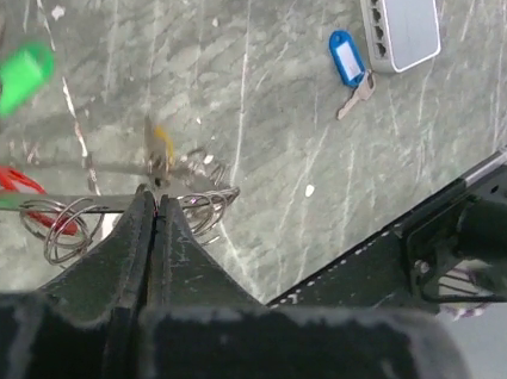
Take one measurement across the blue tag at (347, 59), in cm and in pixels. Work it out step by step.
Physical span ≈ 4.9 cm
Endpoints: (335, 31), (358, 84)
Apparent span = √((358 - 335)² + (84 - 31)²) = 58 px
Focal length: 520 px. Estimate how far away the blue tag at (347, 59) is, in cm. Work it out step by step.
Depth = focal length × physical span / apparent span = 520 × 4.9 / 58 = 43.9 cm
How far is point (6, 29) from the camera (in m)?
0.284
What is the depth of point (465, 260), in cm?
53.4
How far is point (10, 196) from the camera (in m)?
0.293
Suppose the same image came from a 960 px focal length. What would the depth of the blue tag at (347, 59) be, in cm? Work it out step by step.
Depth = focal length × physical span / apparent span = 960 × 4.9 / 58 = 81.1 cm
